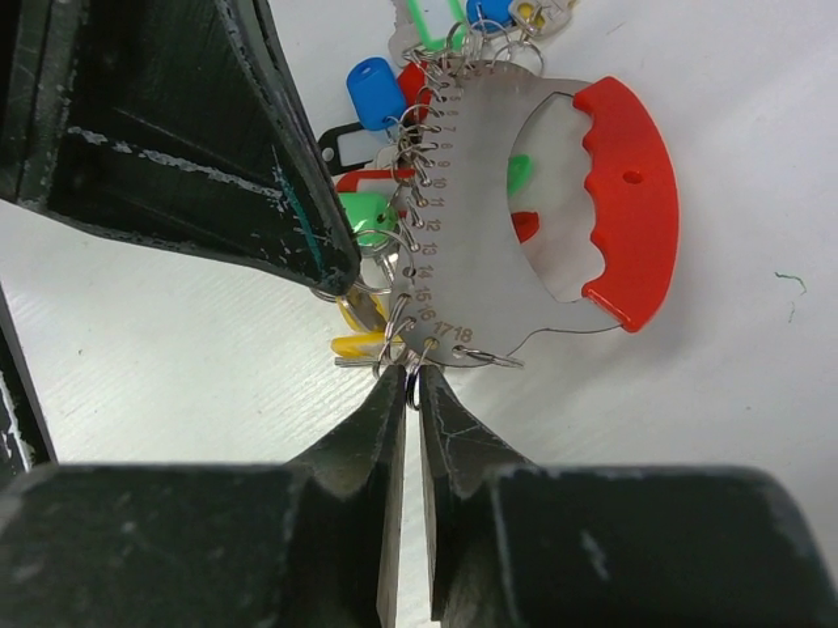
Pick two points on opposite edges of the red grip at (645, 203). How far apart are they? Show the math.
Real size ≈ 2.5 cm
Endpoints: (594, 206), (677, 202)
Size in pixels = √((677 - 594)² + (206 - 202)²) = 83 px
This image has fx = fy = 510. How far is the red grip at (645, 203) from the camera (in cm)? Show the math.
Depth = focal length · real size / size in pixels = 510 · 2.5 / 83 = 15.4 cm
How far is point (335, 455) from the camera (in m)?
0.082
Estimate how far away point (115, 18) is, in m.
0.099
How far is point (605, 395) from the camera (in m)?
0.184
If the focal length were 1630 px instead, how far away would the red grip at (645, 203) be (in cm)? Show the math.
Depth = focal length · real size / size in pixels = 1630 · 2.5 / 83 = 49.1 cm
